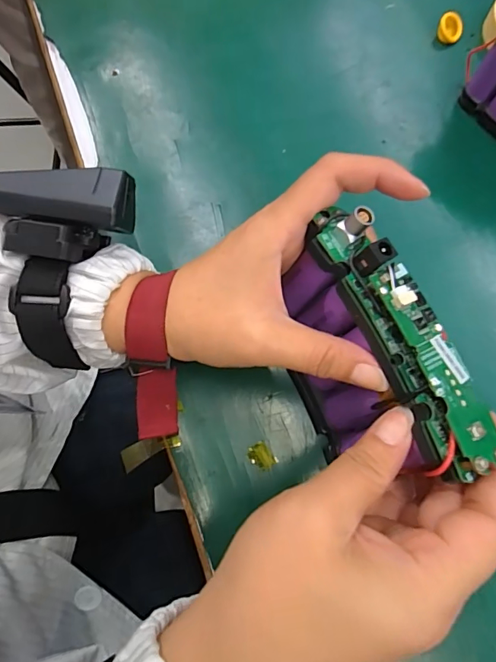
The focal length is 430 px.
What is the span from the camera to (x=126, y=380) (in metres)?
0.44

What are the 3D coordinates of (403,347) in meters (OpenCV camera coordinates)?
(0.062, 0.005, 0.173)

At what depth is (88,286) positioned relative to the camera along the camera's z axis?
0.20 meters

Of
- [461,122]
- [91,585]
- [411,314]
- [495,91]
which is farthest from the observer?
[91,585]

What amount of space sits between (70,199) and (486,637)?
0.939 feet

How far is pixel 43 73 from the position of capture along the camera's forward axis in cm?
70.0

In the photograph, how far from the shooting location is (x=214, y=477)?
0.24 meters

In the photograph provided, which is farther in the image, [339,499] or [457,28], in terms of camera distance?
[457,28]

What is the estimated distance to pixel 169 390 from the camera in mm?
229

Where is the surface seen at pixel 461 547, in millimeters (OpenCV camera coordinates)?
(71, 70, 149)

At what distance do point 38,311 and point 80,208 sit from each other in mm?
52

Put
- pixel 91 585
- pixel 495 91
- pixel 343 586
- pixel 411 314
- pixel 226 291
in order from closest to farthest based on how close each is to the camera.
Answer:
pixel 343 586, pixel 411 314, pixel 226 291, pixel 495 91, pixel 91 585

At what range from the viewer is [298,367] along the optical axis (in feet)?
0.61

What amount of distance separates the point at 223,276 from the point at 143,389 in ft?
0.25

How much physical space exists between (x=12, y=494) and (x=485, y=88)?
0.43 m

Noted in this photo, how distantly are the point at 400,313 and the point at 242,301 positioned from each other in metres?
0.07

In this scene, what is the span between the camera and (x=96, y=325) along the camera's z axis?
201mm

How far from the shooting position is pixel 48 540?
12.95 inches

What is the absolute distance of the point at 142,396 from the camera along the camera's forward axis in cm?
22.6

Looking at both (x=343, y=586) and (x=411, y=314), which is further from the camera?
(x=411, y=314)

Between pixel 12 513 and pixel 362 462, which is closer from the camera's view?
pixel 362 462

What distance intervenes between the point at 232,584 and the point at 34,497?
22.3cm

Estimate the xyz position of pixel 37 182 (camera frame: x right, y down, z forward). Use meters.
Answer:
(-0.099, -0.071, 0.197)
